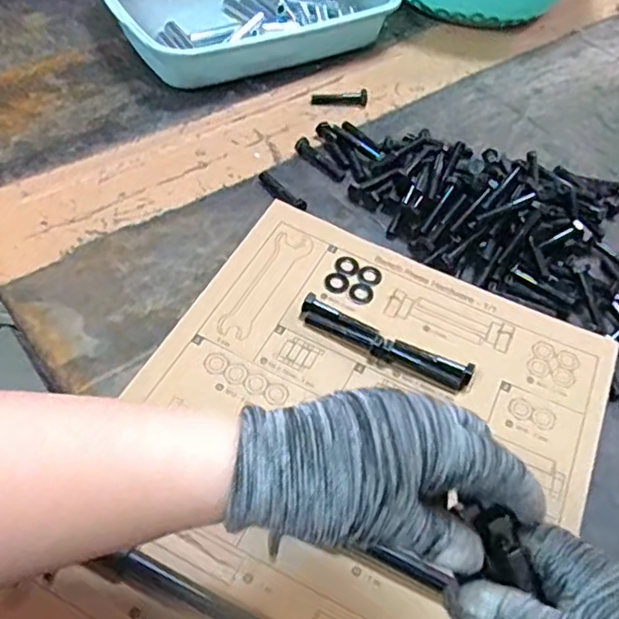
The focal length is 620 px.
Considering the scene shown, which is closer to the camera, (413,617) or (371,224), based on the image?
(413,617)

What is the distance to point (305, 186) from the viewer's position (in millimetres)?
604

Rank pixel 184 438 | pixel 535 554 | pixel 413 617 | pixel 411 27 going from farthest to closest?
pixel 411 27 > pixel 413 617 > pixel 535 554 > pixel 184 438

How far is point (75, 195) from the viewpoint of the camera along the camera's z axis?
569 mm

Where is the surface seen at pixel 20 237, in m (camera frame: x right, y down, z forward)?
(-0.246, -0.062, 0.532)

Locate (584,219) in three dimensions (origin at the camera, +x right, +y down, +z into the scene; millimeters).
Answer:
(251, -83, 570)

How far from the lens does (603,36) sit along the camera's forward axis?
83.1 centimetres

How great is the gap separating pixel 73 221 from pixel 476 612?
17.69 inches

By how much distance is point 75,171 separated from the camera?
59.0cm

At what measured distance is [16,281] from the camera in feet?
1.654

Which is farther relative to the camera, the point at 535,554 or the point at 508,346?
the point at 508,346

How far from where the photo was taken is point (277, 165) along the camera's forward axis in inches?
24.26

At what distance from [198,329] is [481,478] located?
261mm

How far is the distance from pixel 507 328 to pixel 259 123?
0.341 m

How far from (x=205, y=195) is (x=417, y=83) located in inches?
12.17

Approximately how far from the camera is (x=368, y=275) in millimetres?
505

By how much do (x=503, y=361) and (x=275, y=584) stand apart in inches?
9.11

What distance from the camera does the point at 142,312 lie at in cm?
49.6

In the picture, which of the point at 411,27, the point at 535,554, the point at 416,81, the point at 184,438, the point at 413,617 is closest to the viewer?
the point at 184,438

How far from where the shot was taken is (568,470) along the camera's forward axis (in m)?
0.414

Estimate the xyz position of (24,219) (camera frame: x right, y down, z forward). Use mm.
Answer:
(-249, -78, 544)

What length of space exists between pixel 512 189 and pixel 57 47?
1.743ft

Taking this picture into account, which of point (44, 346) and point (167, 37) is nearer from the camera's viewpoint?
point (44, 346)
